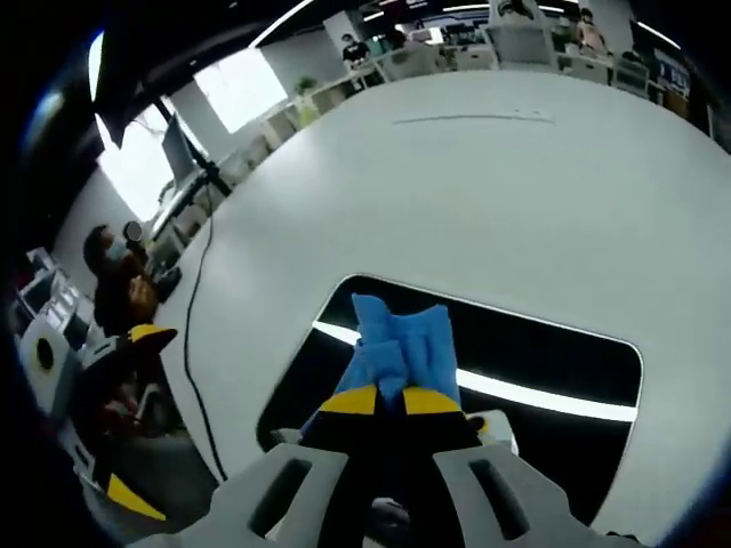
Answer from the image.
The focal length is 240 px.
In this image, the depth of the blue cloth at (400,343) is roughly 117mm.
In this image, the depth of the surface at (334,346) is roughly 163mm.
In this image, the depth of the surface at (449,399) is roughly 90mm.
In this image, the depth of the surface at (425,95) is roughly 470mm.
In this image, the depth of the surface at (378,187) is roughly 264mm.
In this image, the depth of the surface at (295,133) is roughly 3531mm.
